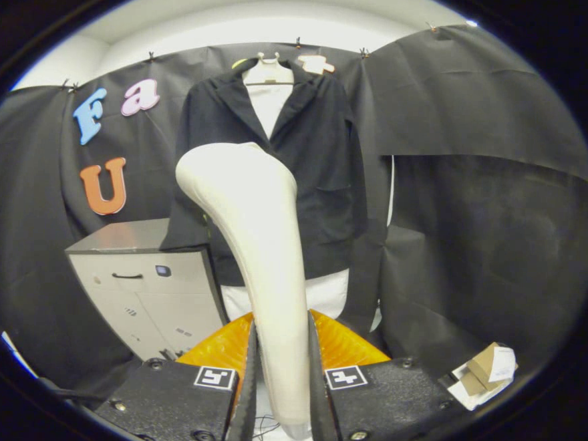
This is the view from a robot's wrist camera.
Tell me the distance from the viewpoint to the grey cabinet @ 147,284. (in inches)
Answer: 18.2
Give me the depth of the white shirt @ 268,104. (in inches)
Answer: 16.9
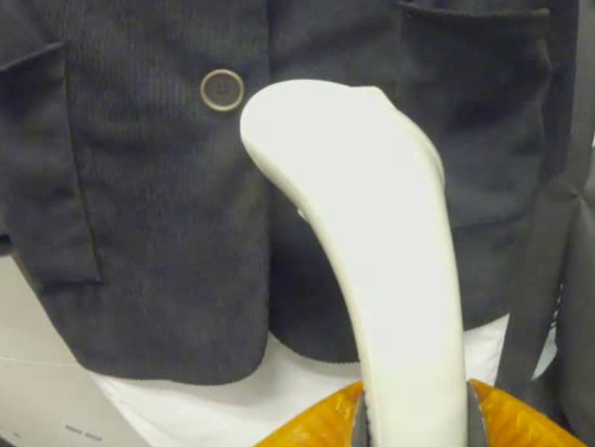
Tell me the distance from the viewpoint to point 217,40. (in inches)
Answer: 7.0
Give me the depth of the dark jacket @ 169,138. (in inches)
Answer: 7.8
